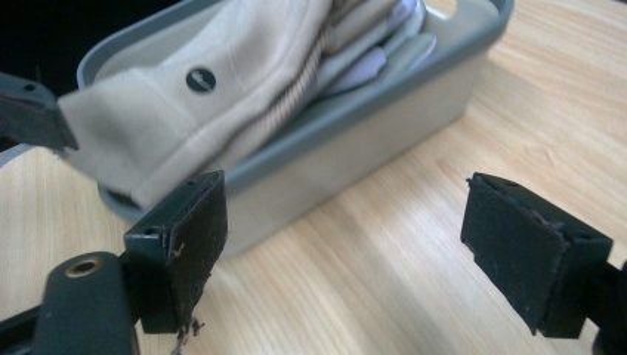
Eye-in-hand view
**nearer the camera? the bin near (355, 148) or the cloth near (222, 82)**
the cloth

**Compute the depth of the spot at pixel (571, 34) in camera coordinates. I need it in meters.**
around 0.289 meters

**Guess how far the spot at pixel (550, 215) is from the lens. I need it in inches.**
around 2.7 inches

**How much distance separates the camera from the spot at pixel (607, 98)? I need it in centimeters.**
around 24.7 centimeters

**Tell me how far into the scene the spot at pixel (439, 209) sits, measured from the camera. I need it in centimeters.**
around 22.2 centimeters

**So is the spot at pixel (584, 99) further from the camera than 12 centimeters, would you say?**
yes

